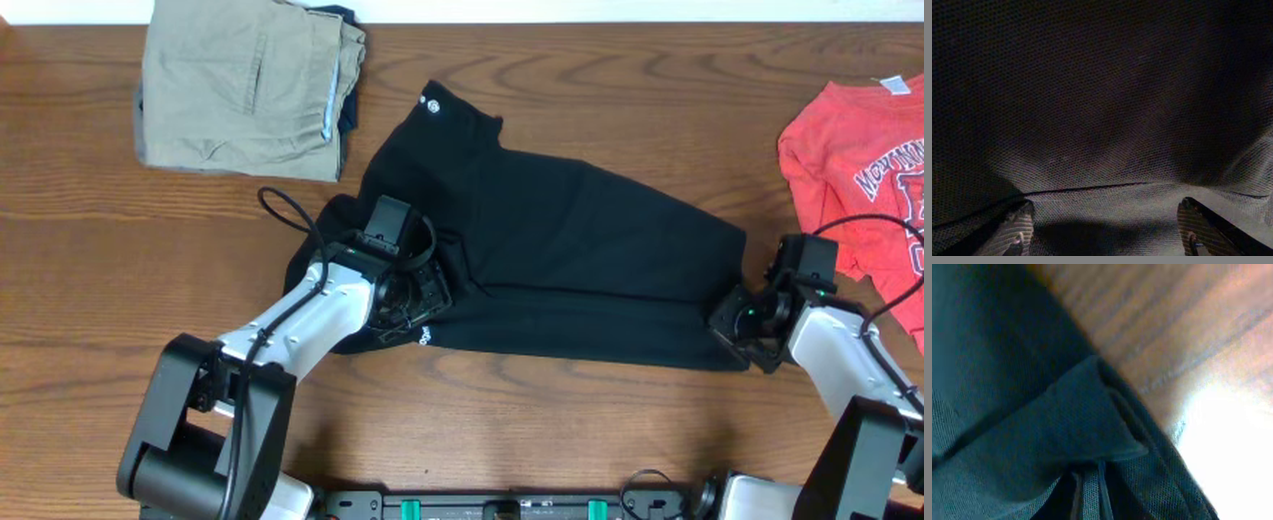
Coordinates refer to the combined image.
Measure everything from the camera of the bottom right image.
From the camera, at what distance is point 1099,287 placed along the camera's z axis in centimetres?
7.5

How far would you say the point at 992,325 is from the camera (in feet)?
0.270

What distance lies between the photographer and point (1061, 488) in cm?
6.9

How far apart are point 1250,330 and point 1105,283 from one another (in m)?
0.048

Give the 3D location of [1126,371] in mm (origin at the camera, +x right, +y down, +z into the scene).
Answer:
(9, -7, 83)

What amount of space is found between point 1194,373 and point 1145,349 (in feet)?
0.061

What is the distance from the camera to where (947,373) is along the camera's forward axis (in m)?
0.091

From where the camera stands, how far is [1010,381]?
3.49 inches

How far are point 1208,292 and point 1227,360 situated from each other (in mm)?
23

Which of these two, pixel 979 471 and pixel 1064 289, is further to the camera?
pixel 979 471

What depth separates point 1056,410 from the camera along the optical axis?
3.45 inches

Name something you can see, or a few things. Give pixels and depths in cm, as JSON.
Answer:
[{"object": "shirt", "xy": [1006, 406], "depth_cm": 9.3}]

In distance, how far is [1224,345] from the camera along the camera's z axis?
0.251ft

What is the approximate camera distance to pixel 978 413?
0.312ft

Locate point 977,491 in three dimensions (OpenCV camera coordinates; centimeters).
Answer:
(-6.1, 4.8, 10.8)

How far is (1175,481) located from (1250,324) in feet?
0.206
